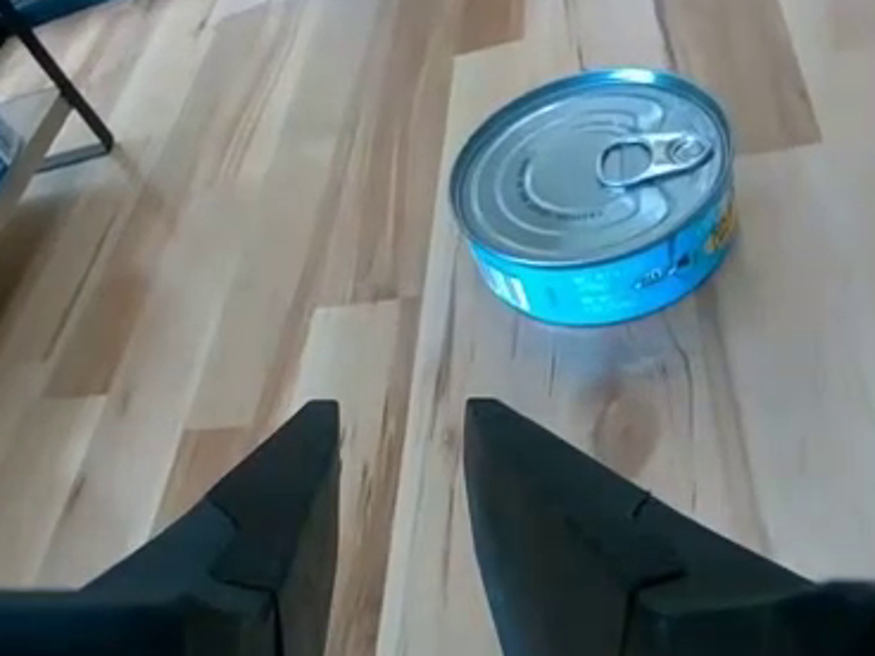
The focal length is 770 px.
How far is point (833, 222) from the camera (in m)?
0.227
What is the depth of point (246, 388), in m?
0.283
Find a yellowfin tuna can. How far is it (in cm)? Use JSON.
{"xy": [595, 191], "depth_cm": 22.9}
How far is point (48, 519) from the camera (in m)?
0.282
